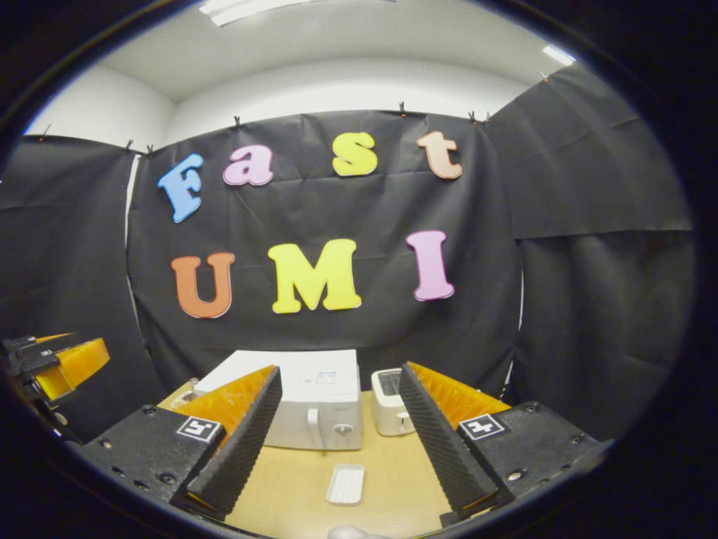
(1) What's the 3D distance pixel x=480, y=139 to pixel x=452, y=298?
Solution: Approx. 0.928 m.
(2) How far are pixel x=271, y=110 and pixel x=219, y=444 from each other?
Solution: Approx. 1.401 m.
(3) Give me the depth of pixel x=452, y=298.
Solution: Approx. 0.946 m.
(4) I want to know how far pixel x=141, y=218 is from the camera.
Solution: Approx. 0.724 m.
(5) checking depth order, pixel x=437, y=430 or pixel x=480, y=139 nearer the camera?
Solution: Pixel x=437, y=430.
